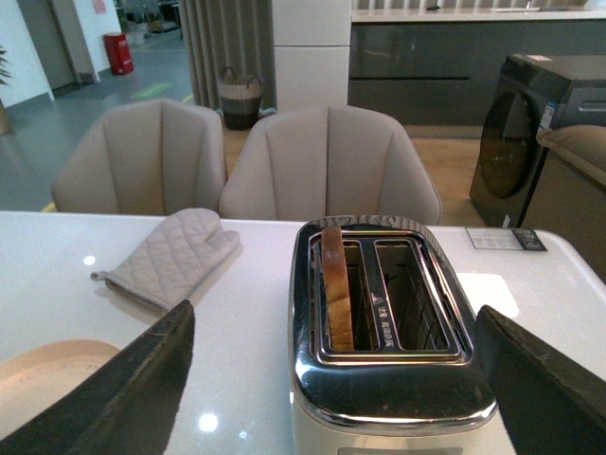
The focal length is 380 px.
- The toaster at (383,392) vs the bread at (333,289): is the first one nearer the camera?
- yes
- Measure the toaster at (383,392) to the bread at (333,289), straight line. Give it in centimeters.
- roughly 9 centimeters
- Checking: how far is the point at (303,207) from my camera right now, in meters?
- roughly 0.93 meters
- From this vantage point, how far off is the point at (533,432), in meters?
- roughly 0.08 meters
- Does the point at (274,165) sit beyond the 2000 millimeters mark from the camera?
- no
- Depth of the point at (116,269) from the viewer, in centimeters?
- roughly 60 centimeters
